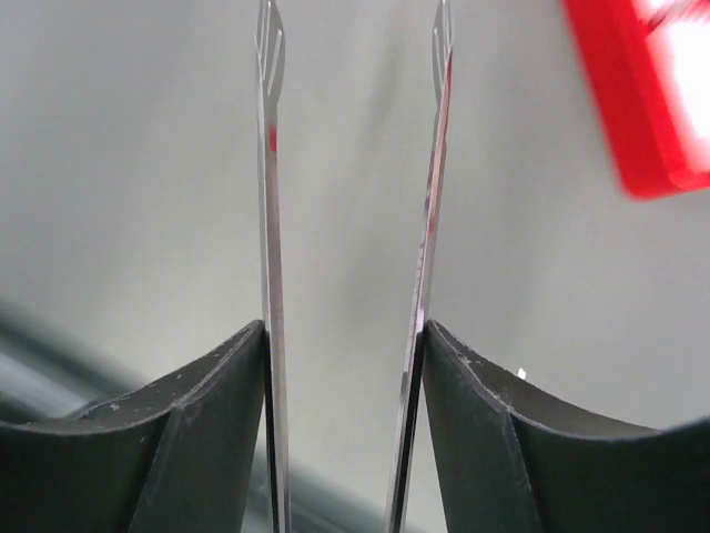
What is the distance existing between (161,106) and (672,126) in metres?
0.308

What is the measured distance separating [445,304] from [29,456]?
0.251 metres

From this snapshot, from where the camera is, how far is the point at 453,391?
10.5 centimetres

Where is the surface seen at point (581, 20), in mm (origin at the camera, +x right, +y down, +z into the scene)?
(129, -142, 244)

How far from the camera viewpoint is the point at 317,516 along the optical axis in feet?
0.974

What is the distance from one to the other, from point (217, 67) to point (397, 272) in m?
0.188

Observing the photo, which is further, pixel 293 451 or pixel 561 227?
pixel 293 451

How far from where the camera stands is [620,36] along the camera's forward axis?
0.210 meters

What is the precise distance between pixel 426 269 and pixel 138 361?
21.5 centimetres

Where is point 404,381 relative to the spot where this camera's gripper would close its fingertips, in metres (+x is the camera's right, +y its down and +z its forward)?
(0.035, 0.050, 0.127)

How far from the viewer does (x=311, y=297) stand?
0.290m

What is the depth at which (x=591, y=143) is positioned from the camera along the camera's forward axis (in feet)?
0.864

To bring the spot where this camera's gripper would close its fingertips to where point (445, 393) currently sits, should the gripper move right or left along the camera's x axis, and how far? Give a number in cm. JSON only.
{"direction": "right", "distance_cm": 2.7}

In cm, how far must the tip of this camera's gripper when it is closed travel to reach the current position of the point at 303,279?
14.6

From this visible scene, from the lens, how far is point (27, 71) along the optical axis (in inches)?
12.66

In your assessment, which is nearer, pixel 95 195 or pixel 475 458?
pixel 475 458

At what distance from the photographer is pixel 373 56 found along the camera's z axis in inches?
11.13

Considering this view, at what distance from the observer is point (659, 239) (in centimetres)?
25.8

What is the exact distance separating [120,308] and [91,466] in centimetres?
29.8

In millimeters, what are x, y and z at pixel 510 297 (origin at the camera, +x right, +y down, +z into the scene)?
(98, 17, 271)

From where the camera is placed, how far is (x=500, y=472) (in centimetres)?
7.2

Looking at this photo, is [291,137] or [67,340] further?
[67,340]

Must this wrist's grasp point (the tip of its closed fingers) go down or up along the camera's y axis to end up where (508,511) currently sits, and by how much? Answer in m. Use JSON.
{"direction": "down", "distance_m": 0.018}

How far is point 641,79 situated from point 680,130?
1.19 inches

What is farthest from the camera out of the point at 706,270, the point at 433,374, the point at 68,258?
the point at 68,258

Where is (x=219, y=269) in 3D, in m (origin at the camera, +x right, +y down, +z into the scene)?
(-0.094, -0.001, 0.300)

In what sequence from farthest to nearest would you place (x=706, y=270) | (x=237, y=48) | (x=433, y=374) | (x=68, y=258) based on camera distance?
1. (x=68, y=258)
2. (x=237, y=48)
3. (x=706, y=270)
4. (x=433, y=374)
